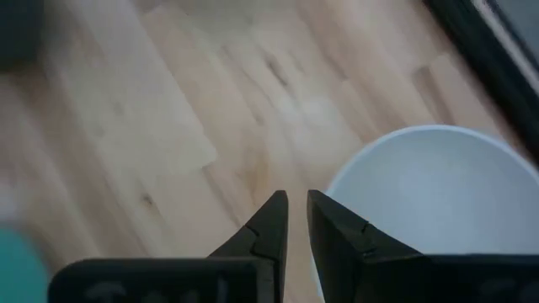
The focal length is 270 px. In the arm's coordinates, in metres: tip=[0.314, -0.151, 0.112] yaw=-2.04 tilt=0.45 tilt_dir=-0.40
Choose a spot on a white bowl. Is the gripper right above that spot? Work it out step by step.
White bowl: at (421, 194)
Going straight down, the gripper lands at: (287, 187)
Error right in the picture ≈ 0.099 m
Error up in the picture ≈ -0.003 m
Picture right, in the arm's axes = (cos(yaw), sin(yaw)) = (cos(-2.04), sin(-2.04)) = (-0.452, -0.892)
Picture up, in the arm's axes = (-sin(yaw), cos(yaw)) = (0.892, -0.452)
Move = error right * picture right + error up * picture up = 0.099 * (-0.452, -0.892) + (-0.003) * (0.892, -0.452) = (-0.047, -0.087) m
Target = tip + move = (0.314, -0.151) + (-0.047, -0.087) = (0.267, -0.238) m
Length of the move = sqrt((-0.047)^2 + (-0.087)^2) = 0.099 m
Lined up (within 0.02 m)? 0.099 >= 0.02, so no
